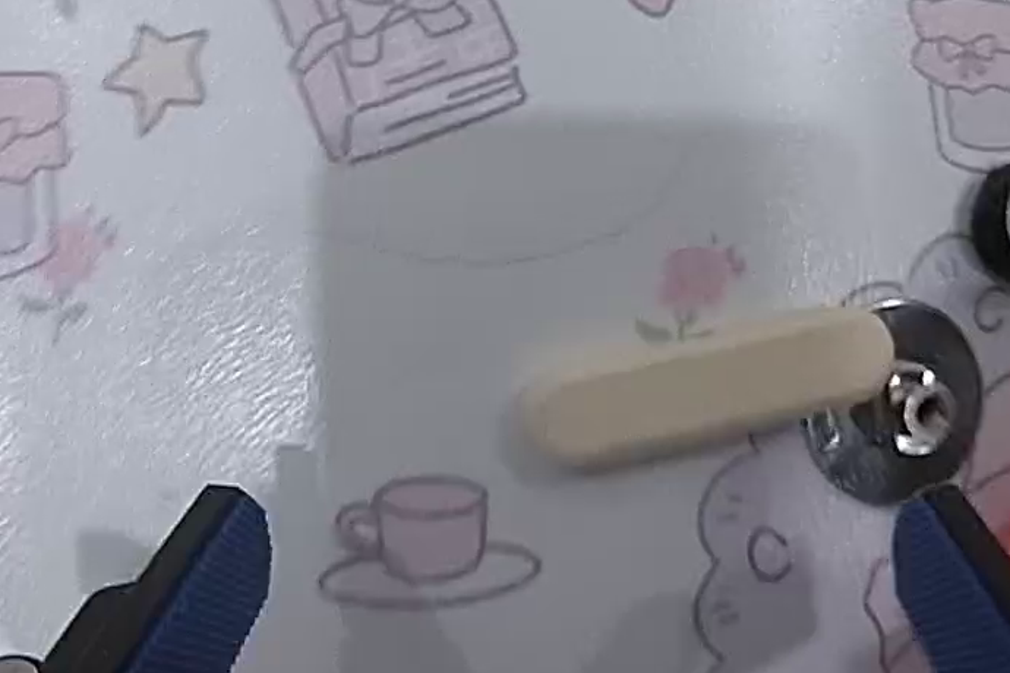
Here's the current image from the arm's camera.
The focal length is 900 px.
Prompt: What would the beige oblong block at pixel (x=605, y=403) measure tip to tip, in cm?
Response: 6.0cm.

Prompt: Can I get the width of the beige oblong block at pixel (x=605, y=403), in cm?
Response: 1.6cm.

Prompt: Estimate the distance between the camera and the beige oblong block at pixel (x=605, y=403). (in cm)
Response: 13.5cm.

